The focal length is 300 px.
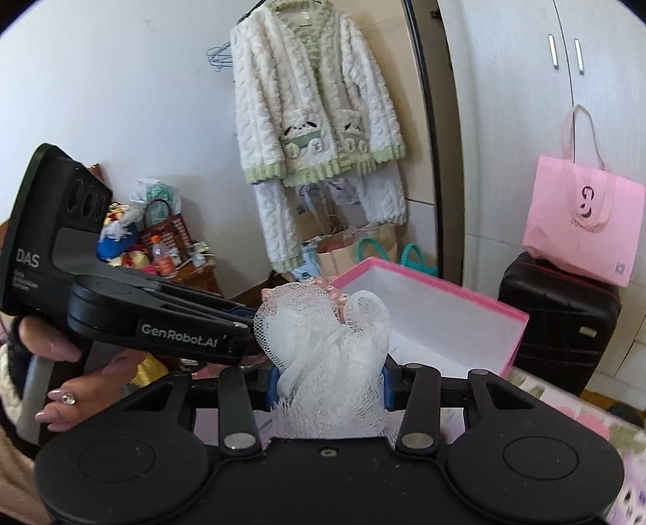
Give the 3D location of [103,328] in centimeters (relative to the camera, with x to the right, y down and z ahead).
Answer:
(-8.9, 1.7, 9.3)

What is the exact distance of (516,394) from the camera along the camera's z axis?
0.230ft

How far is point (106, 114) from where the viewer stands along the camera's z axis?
2.842 feet

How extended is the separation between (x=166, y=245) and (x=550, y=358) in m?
1.334

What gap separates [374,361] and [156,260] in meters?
1.135

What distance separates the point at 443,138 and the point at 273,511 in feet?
3.880

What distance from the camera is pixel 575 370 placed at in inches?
22.58

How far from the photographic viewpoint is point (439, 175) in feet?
2.211

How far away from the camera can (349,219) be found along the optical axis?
4.874 feet

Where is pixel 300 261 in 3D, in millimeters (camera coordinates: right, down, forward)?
(-101, -82, 1076)

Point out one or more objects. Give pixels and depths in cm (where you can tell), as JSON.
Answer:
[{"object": "white mesh bath puff", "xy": [323, 327]}, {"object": "box", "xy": [521, 327], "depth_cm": 23.4}, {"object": "fluffy white cardigan", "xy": [315, 121], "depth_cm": 80.7}]

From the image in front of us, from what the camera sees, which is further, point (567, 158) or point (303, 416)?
point (567, 158)

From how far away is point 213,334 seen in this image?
12.0 centimetres

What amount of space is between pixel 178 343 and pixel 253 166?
795 mm

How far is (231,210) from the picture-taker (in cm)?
140.9

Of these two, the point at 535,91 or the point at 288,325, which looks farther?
the point at 535,91

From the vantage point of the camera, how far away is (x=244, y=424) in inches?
2.45

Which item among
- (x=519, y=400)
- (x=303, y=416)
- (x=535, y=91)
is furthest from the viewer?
(x=535, y=91)
